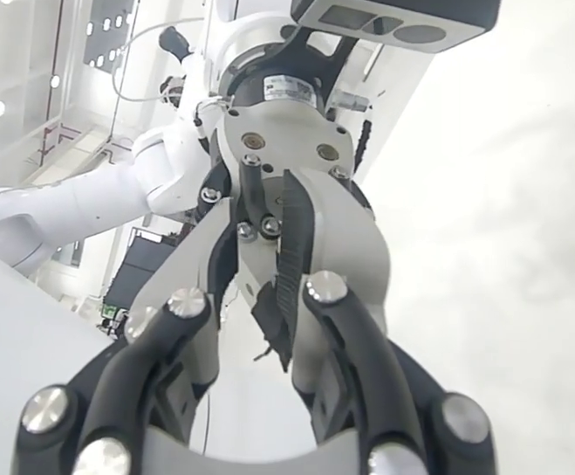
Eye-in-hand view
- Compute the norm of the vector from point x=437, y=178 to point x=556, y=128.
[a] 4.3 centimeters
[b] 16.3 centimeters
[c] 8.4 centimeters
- [b] 16.3 centimeters
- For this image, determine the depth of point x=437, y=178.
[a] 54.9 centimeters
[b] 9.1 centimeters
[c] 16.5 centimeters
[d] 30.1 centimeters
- [a] 54.9 centimeters
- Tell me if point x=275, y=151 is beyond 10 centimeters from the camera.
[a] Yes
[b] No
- [a] Yes
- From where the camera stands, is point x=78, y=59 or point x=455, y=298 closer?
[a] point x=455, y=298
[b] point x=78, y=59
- [a] point x=455, y=298
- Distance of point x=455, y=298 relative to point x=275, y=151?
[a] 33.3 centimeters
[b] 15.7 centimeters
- [a] 33.3 centimeters
